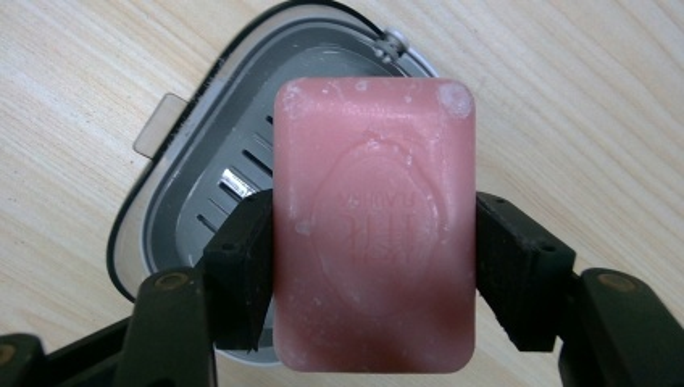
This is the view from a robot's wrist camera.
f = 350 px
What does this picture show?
It shows a pink bar of soap held between black gripper fingers, with a grey slotted dish behind it on a pale wood-grain surface.
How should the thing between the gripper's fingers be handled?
Hold it firmly but gently by its sides, since soap can be slippery when wet and dents easily.
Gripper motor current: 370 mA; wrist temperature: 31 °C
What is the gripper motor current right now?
The gripper motor current is 370 mA.
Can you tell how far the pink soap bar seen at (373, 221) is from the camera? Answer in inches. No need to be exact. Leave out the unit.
3
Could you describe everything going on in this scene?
A black two-fingered gripper is holding a pink bar of soap by its sides. Behind it, a grey dish with drainage slots and a clear rim sits on a light wood-grain surface.
